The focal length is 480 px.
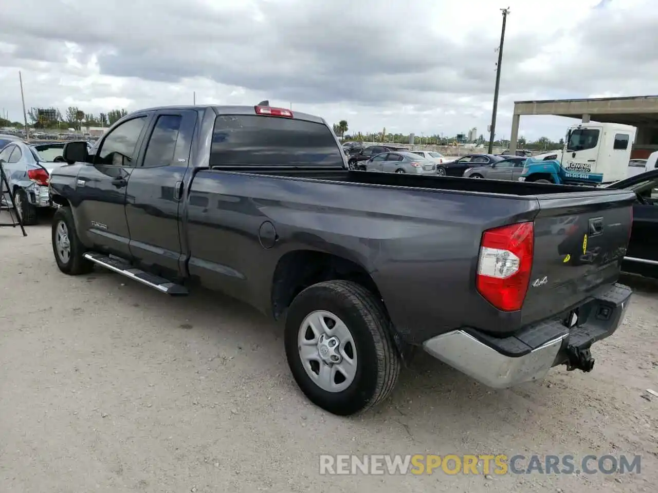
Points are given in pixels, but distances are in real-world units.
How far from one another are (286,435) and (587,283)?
197cm

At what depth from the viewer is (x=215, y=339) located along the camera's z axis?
13.7 ft

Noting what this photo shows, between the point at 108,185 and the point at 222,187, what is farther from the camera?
the point at 108,185

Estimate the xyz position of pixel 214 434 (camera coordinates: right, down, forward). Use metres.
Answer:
(-0.67, 1.10, 2.84)

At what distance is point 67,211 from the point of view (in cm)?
560

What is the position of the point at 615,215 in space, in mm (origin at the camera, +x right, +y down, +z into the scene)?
(1735, -189, 2939)

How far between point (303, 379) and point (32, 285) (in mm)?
3970

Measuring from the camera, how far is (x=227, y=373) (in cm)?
358

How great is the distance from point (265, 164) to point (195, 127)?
68cm

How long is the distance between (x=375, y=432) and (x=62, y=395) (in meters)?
2.06

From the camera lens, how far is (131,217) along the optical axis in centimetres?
446

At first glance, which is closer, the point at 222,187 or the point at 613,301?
the point at 613,301

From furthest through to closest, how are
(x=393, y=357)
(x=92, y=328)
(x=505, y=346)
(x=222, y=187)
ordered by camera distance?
(x=92, y=328) > (x=222, y=187) > (x=393, y=357) > (x=505, y=346)

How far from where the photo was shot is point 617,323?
302cm

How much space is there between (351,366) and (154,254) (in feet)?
7.40

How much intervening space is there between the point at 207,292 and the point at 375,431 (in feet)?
9.32

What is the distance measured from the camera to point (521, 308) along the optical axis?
2.34 metres

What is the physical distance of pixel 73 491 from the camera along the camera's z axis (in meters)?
2.36

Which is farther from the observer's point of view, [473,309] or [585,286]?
[585,286]

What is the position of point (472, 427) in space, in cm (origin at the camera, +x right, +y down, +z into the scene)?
(89, 112, 301)

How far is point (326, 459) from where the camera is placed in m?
2.66

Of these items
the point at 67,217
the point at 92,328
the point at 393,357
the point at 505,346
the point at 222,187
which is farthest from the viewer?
the point at 67,217

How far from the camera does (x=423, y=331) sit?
8.36 feet
